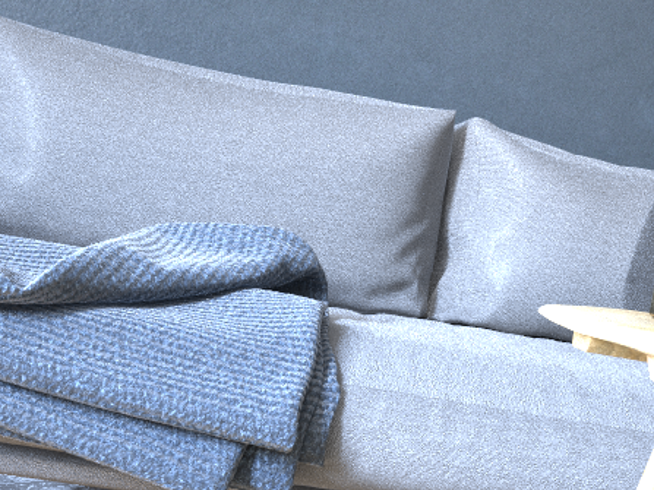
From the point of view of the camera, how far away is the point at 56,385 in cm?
154

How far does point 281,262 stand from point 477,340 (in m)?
0.35

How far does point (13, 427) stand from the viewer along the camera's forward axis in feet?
5.00

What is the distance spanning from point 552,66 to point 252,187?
80 cm

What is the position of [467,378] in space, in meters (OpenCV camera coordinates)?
(0.19, 0.18, 1.76)

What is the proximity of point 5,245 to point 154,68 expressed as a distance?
1.84ft

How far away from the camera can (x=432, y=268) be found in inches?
93.3

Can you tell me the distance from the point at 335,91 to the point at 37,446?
3.85 feet

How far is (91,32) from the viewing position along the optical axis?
98.9 inches

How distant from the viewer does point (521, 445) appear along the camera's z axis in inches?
66.5

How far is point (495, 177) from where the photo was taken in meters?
2.31

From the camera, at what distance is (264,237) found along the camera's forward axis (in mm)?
1909

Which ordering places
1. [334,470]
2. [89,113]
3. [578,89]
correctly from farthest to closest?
1. [578,89]
2. [89,113]
3. [334,470]

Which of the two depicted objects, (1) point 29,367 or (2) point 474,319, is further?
(2) point 474,319

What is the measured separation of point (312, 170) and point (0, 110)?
519 millimetres

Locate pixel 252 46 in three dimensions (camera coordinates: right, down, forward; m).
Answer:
(-0.15, -0.39, 2.56)

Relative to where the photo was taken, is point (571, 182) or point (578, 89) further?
point (578, 89)

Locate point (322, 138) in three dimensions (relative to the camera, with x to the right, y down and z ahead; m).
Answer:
(-0.01, -0.18, 2.22)

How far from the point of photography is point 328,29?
2.57m

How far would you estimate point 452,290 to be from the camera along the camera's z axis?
2.34 m

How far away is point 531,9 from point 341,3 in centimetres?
39

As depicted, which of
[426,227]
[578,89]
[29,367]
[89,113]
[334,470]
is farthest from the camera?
[578,89]

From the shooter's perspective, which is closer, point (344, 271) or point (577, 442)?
point (577, 442)
